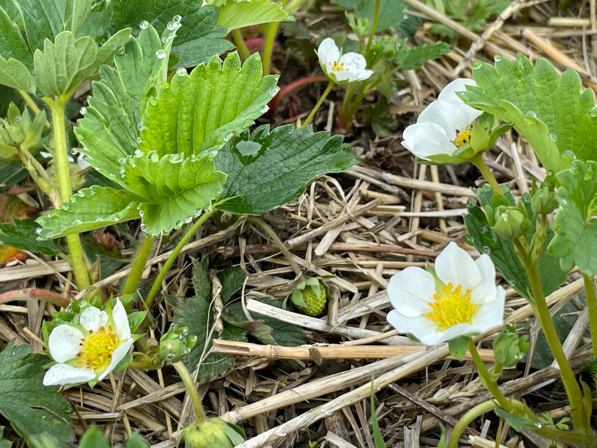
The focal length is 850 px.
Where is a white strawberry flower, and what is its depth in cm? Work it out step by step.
Pixel: (447, 298)
Endpoints: (387, 315), (501, 287)
Size in pixels = √((501 − 387)² + (315 − 287)²) = 117 px
True size ≈ 2.9 cm
Depth = focal length × true size ÷ size in pixels = 850 × 2.9 ÷ 117 = 21.1 cm
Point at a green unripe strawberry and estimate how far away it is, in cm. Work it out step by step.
Pixel: (311, 297)
Endpoints: (303, 312), (320, 277)
Size in pixels = √((320 − 303)² + (312 − 277)²) = 39 px
True size ≈ 1.2 cm
Depth = focal length × true size ÷ size in pixels = 850 × 1.2 ÷ 39 = 26.2 cm
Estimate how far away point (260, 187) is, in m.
0.256
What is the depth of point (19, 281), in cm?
27.1
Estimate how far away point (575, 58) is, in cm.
35.4
